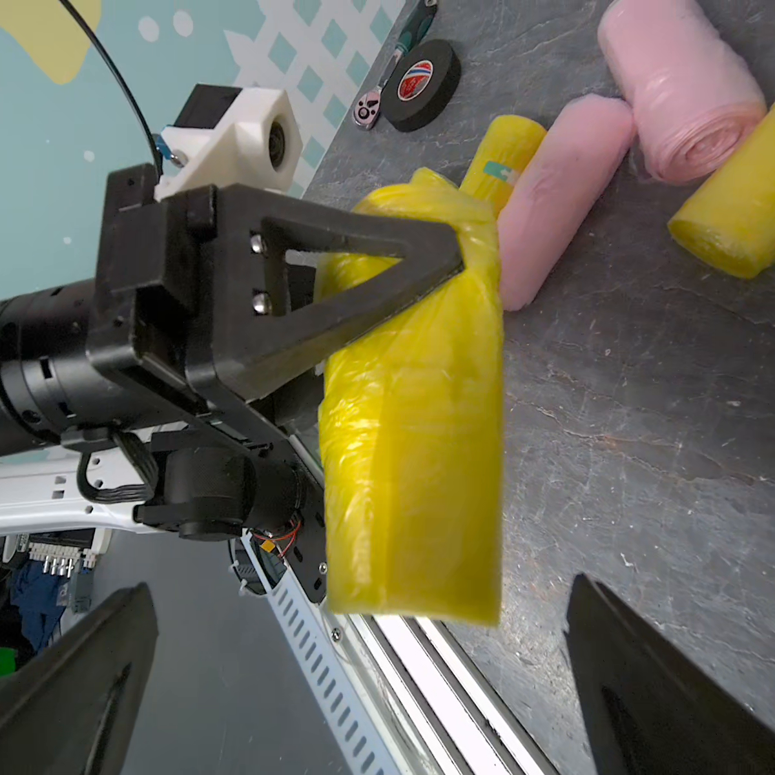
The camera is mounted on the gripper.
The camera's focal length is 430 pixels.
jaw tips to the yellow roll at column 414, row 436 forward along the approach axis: 3 cm
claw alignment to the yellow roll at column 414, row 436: 2 cm right and 2 cm up
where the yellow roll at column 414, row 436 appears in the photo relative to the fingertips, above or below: above
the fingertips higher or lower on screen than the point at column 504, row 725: higher
